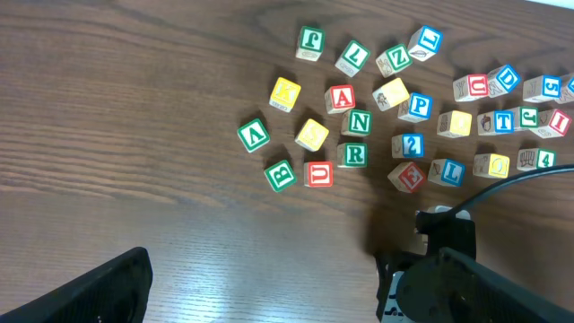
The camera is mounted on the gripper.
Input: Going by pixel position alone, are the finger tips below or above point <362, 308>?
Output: In the image, the finger tips are above point <362, 308>.
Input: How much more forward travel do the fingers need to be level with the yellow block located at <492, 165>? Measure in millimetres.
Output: Around 283 millimetres forward.
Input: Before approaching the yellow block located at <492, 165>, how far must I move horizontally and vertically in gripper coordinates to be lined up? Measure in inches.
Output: The in-plane displacement from the gripper axis to the yellow block located at <492, 165> amounts to 11 inches to the right and 4 inches down.
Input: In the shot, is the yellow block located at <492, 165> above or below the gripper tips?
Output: The yellow block located at <492, 165> appears above the gripper tips in the shot.
